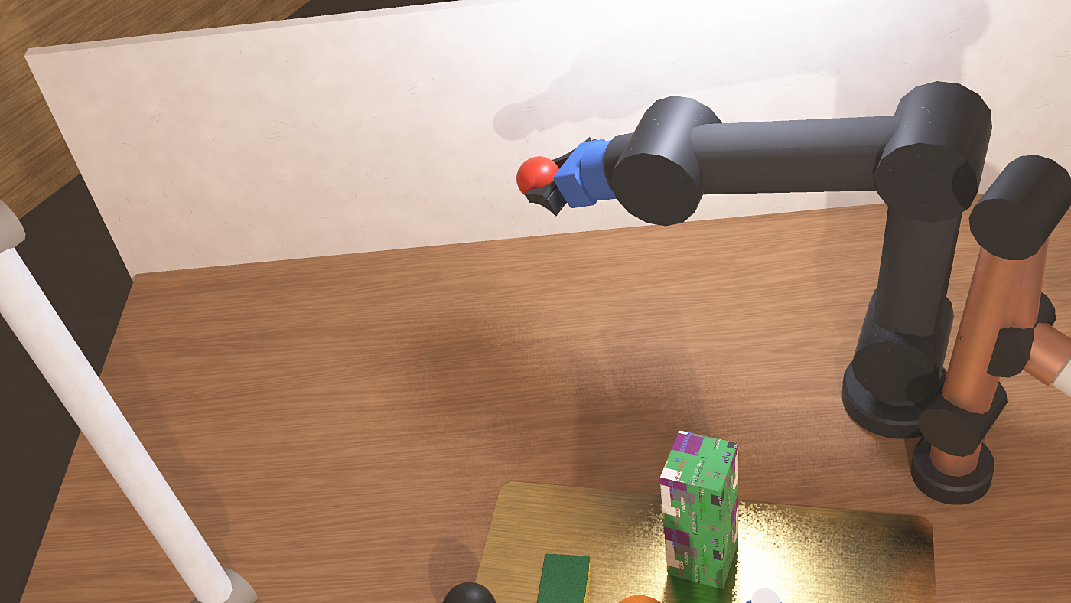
Could you estimate how much farther pixel <675, 63> is from the camera than pixel <682, 513>?
Answer: 37 cm
Could you estimate how much farther pixel <912, 428> is from the camera than pixel <811, 160>?
Answer: 21 cm
Depth estimate for the box at <701, 508>, please.
Answer: 135 cm
Depth estimate for pixel <680, 135>, please.
Answer: 141 cm
